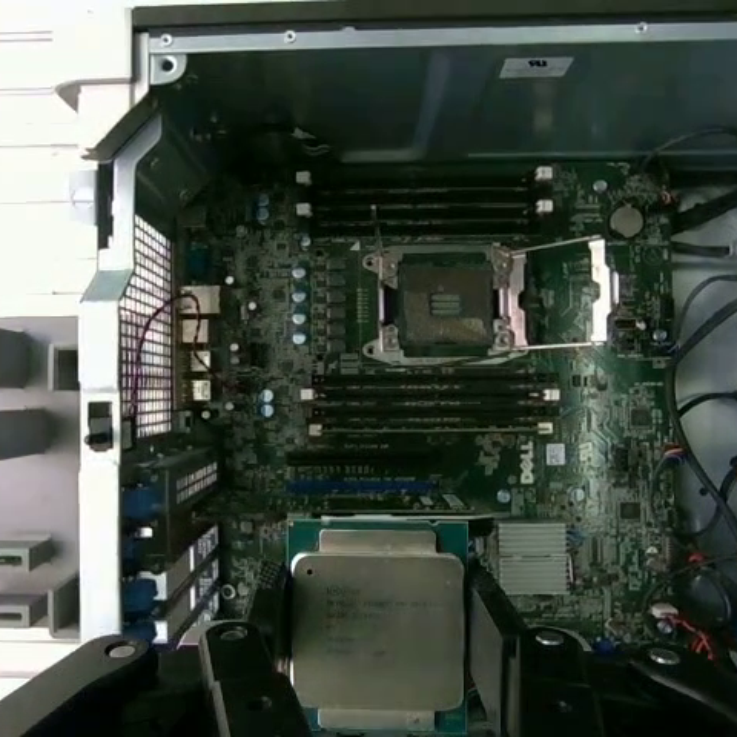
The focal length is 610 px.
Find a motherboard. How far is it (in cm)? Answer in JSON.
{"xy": [429, 344], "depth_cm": 38.4}
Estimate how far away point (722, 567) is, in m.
0.371
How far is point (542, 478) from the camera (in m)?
0.382
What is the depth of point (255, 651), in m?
0.101
